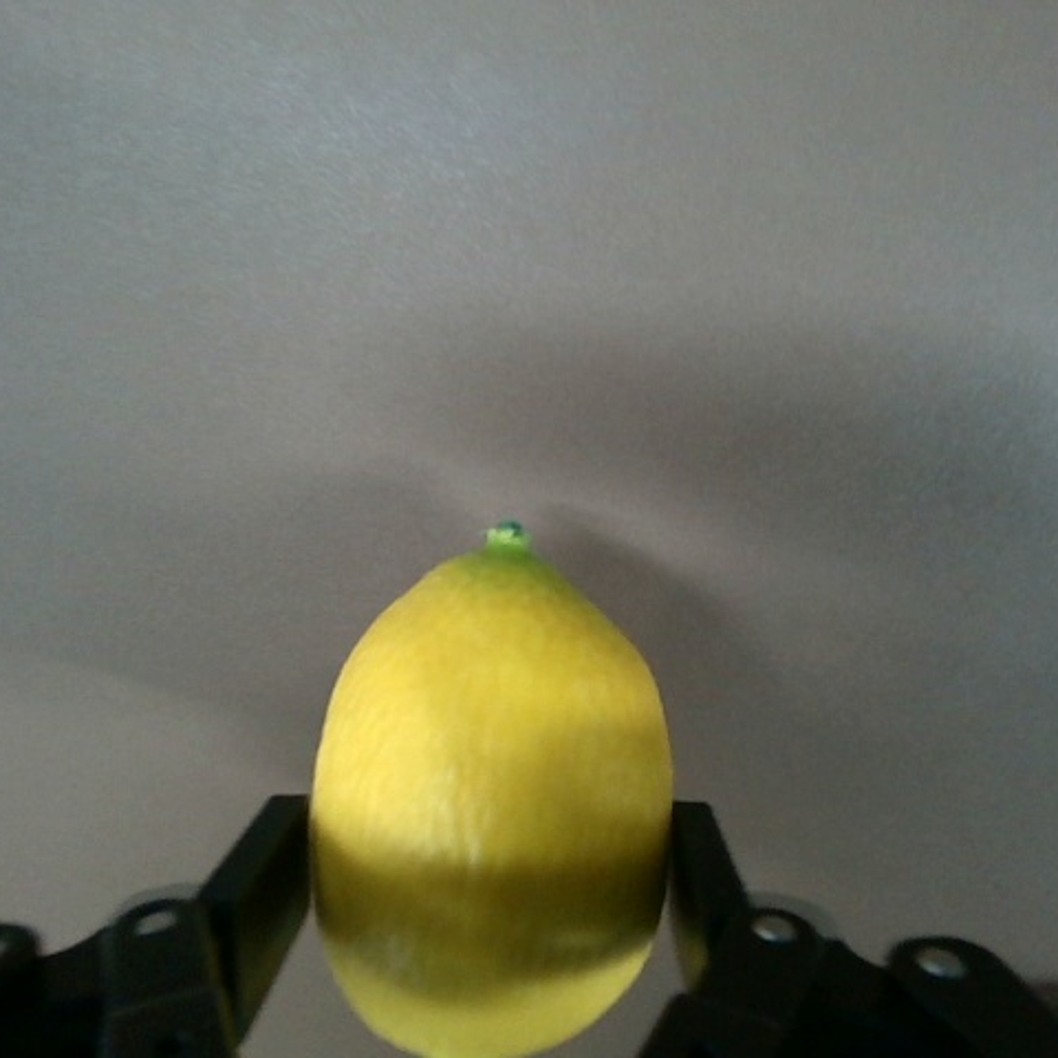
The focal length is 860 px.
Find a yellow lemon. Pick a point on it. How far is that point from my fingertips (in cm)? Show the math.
Where the fingertips would meet: pixel (489, 861), depth: about 16.4 cm
Yellow lemon: pixel (494, 787), depth: about 12.3 cm
Forward = object depth - fingertip depth = 12.3 - 16.4 = -4.1 cm
Right of the fingertips: about 0.3 cm
Down from the fingertips: about -2.6 cm
Distance = sqrt(forward^2 + right^2 + down^2) = sqrt((-4.1)^2 + 0.3^2 + (-2.6)^2) = 4.9 cm
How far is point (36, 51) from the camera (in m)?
0.177
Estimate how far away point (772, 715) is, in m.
0.212
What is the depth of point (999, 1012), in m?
0.095
